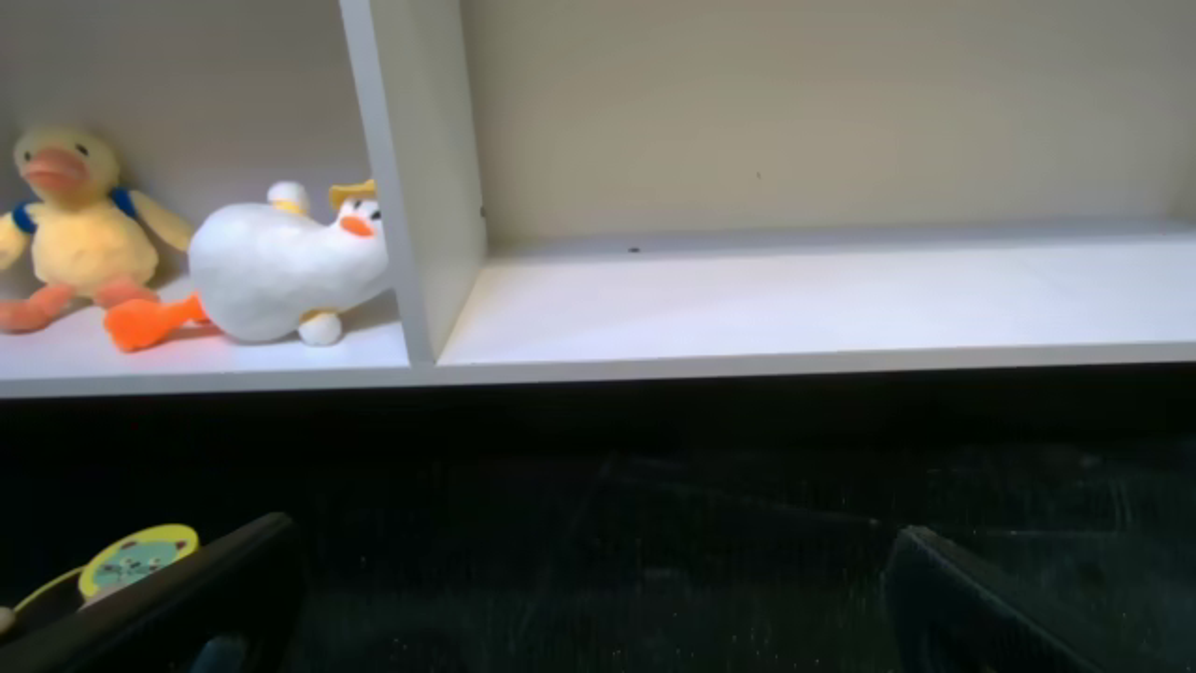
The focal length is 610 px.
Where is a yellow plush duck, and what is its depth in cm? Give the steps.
Pixel: (94, 249)
Endpoints: (96, 139), (96, 301)
Apparent span = 301 - 139 = 162 px
Physical span ~ 10.5 cm
Depth = focal length * physical span / apparent span = 610 * 10.5 / 162 = 39.5 cm
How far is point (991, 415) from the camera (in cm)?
39.0
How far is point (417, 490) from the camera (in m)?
0.363
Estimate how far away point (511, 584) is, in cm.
29.9
